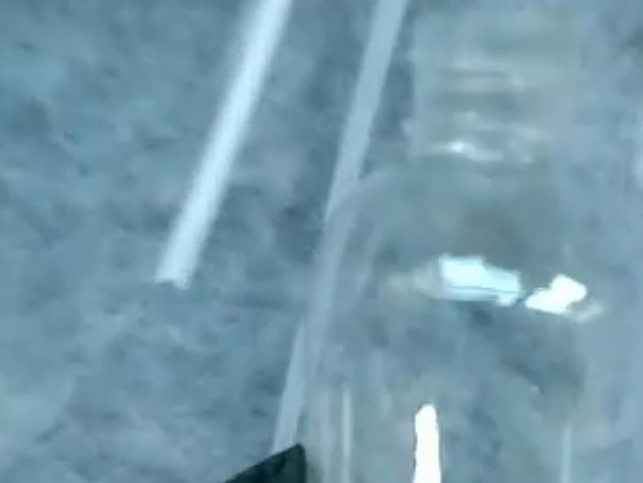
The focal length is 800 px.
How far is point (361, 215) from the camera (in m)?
0.11
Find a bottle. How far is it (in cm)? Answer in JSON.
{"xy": [478, 327], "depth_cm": 10.7}
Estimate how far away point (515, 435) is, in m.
0.11
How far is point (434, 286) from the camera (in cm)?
10.6
